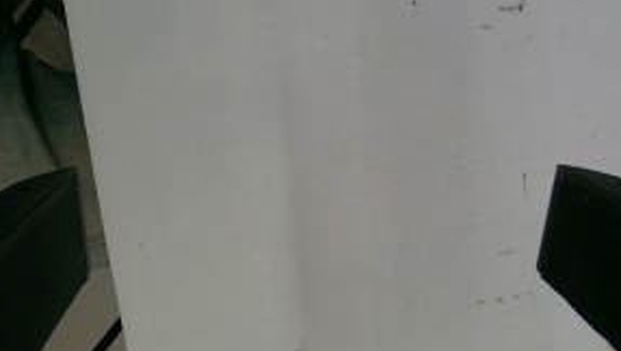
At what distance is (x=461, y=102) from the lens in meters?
0.265

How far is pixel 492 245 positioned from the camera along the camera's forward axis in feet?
0.916

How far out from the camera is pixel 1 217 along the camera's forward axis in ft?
0.231

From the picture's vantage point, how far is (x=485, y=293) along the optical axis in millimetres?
283

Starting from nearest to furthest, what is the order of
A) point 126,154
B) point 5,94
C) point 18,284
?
point 18,284
point 126,154
point 5,94

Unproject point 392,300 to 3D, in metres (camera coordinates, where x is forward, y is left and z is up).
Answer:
(0.279, -0.046, -0.071)

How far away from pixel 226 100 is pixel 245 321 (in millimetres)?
127

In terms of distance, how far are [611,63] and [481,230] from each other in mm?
115

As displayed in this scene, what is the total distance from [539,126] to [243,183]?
0.549ft

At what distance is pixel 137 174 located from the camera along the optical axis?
0.839 ft

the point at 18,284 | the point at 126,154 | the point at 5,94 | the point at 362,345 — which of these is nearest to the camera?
the point at 18,284

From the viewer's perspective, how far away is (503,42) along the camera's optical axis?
0.262 m

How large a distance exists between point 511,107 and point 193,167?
179 mm

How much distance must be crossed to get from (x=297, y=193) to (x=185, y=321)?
0.325ft

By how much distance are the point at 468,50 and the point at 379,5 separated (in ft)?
0.179

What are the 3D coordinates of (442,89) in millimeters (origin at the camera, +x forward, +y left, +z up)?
(263, -72, 47)

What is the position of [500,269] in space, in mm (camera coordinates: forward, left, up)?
(282, -108, -54)

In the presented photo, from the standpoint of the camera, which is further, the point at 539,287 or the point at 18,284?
the point at 539,287

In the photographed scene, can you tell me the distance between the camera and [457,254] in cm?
27.8

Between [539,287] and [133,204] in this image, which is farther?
[539,287]

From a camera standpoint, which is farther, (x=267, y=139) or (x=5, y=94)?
(x=5, y=94)

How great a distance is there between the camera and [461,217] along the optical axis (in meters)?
0.275

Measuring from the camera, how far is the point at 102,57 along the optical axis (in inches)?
9.64
